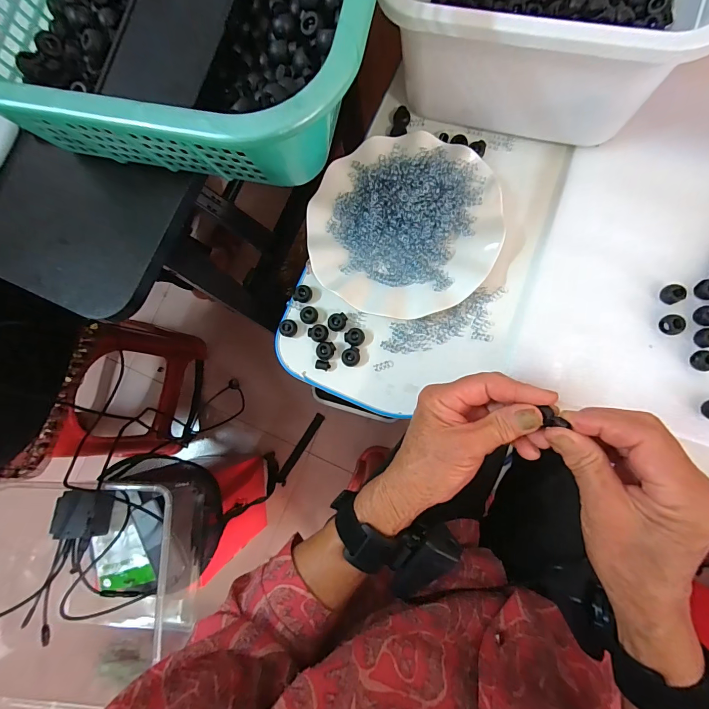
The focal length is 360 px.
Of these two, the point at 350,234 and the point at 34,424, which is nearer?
the point at 350,234

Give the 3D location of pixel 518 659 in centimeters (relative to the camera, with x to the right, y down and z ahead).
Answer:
(14.1, 26.3, 31.1)

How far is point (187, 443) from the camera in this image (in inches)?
40.47

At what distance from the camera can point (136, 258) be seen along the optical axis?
28.5 cm

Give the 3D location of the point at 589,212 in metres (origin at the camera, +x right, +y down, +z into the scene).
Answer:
(0.225, -0.136, 0.345)

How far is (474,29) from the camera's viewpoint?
0.259m

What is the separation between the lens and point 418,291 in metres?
0.347

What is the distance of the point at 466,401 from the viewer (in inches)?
10.53

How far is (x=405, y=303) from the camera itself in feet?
1.124

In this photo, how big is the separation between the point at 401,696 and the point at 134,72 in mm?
465

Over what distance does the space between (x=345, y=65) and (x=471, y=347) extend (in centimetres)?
24.6

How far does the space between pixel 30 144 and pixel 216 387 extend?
80.1 cm

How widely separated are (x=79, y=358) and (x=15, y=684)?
0.573 meters

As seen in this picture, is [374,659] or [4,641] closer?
[374,659]

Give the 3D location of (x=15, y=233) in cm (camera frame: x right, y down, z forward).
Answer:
(-28.2, -10.0, 30.1)

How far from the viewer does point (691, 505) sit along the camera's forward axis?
0.639ft

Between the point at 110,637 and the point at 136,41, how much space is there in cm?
101.4

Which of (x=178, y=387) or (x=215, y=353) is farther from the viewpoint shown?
(x=215, y=353)

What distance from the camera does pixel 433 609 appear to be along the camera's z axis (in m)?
0.311

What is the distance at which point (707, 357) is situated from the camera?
30.7 centimetres

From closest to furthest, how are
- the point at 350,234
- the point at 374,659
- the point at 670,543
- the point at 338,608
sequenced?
the point at 670,543 → the point at 374,659 → the point at 338,608 → the point at 350,234

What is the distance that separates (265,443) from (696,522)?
3.073 ft

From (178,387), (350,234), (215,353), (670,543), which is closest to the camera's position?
(670,543)
